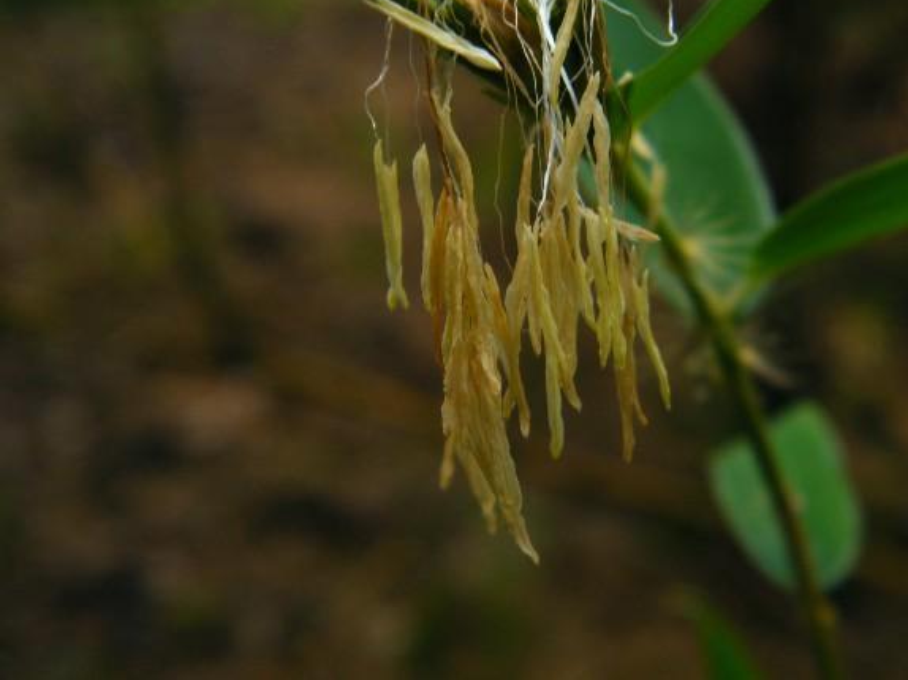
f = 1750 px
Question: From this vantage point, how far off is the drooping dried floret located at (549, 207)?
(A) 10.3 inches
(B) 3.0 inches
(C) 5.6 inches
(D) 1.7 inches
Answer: (B)

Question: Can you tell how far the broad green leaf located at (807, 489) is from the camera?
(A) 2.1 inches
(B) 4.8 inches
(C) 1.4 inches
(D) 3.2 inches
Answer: (B)

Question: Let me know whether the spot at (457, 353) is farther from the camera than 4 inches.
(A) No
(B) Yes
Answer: (A)

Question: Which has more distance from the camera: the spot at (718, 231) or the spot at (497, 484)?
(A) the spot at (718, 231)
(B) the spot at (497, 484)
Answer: (A)

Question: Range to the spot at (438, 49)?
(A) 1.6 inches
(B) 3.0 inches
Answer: (B)

